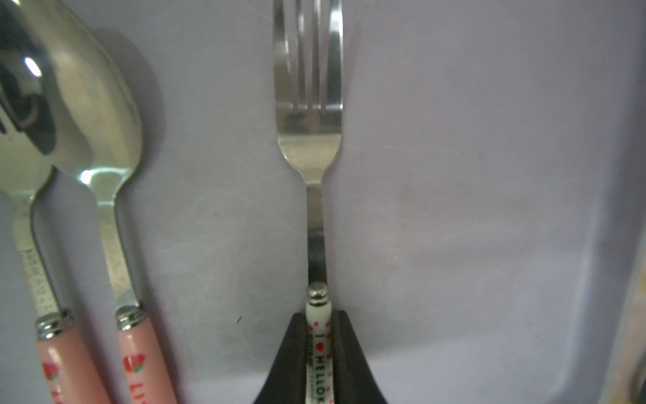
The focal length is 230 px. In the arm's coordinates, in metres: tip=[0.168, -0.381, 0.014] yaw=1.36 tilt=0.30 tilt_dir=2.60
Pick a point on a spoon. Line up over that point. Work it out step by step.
Spoon: pixel (86, 135)
Where the gripper would land: (320, 325)
Gap right in the image ≈ -0.075 m
Gap up in the image ≈ 0.072 m
Image right, in the arm's axes = (cos(yaw), sin(yaw)) = (cos(1.36), sin(1.36)) = (0.209, 0.978)
Image up, in the arm's axes = (-sin(yaw), cos(yaw)) = (-0.978, 0.209)
Move = gap right · image right + gap up · image up = -0.075 · (0.209, 0.978) + 0.072 · (-0.978, 0.209) = (-0.086, -0.058) m
Target = tip + move = (0.168, -0.381) + (-0.086, -0.058) = (0.082, -0.439) m
Length of the move = √((-0.086)² + (-0.058)²) = 0.104 m
Lined up before the move (within 0.02 m)? 0.104 ≥ 0.02, so no
